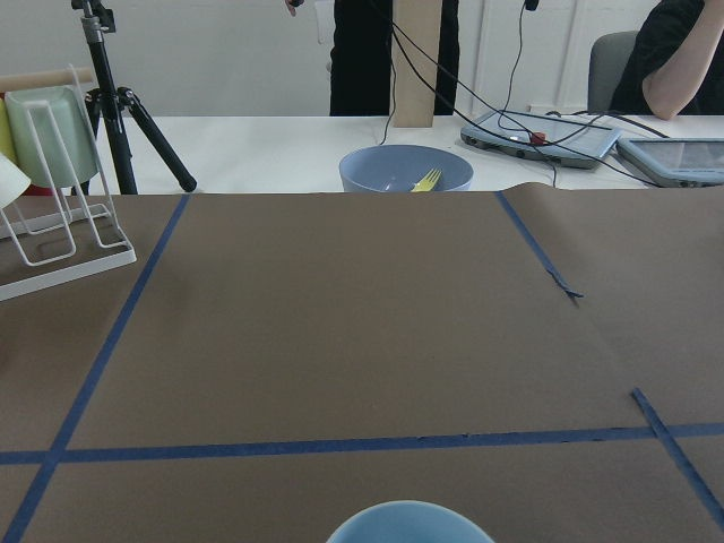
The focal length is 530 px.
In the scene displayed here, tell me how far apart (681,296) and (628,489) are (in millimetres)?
246

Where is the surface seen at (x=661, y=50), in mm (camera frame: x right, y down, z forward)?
(766, -576, 1344)

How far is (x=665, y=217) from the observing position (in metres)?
0.630

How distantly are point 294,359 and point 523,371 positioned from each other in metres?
0.177

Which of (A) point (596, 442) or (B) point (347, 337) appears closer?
(A) point (596, 442)

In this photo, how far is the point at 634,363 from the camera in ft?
1.361

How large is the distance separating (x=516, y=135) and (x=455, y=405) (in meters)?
0.859

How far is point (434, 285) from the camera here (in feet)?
1.642

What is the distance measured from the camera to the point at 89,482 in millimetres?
317

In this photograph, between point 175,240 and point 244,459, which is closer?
point 244,459

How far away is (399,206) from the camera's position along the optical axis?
0.641 m

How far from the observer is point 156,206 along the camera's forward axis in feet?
2.062

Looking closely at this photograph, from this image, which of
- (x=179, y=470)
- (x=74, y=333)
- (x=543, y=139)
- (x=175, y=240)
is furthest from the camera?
(x=543, y=139)

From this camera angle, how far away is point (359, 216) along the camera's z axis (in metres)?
0.616

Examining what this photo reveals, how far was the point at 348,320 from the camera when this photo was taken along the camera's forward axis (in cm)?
45.3

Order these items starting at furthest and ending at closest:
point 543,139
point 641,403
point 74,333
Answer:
point 543,139 → point 74,333 → point 641,403

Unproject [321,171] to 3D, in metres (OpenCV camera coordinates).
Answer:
(-0.078, -0.197, 1.002)

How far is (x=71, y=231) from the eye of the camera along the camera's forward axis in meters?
0.557

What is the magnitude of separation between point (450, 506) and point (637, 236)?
421 mm

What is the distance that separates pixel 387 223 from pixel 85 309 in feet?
1.049

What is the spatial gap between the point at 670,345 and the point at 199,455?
14.78 inches

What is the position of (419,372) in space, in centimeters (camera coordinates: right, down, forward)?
(4.3, 7.5, 40.2)

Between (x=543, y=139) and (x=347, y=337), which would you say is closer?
(x=347, y=337)
